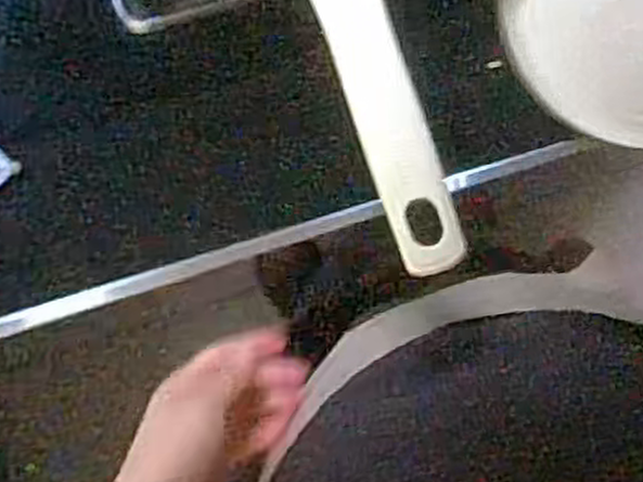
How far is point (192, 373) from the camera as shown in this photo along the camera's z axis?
53.0cm

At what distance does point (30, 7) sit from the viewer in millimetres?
548

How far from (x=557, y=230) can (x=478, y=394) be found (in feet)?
0.746

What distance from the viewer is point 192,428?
0.513 m

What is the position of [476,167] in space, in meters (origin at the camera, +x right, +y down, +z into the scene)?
(0.107, -0.051, 0.567)

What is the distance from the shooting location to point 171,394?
523 mm

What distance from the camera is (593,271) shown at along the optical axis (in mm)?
590

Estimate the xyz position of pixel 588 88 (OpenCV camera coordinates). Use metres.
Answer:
(0.173, -0.099, 0.517)

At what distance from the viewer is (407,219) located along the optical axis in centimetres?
40.6

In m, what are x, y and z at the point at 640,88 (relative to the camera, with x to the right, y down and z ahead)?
(0.207, -0.100, 0.513)

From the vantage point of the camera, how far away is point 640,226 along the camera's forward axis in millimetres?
563

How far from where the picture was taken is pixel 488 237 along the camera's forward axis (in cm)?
61.7

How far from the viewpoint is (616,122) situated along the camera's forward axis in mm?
521
